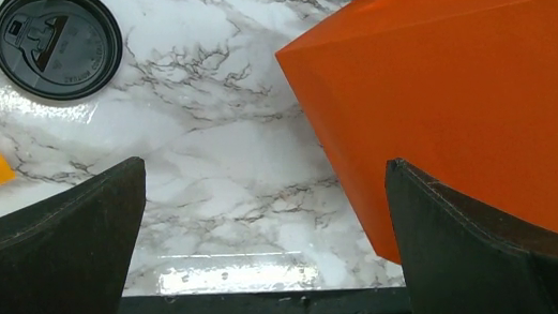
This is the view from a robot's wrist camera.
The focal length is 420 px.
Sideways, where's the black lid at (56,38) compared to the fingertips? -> 17.4 cm left
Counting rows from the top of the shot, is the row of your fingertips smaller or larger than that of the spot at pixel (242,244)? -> smaller
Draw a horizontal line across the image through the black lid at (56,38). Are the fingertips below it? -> yes
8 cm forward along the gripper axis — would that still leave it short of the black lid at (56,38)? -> yes
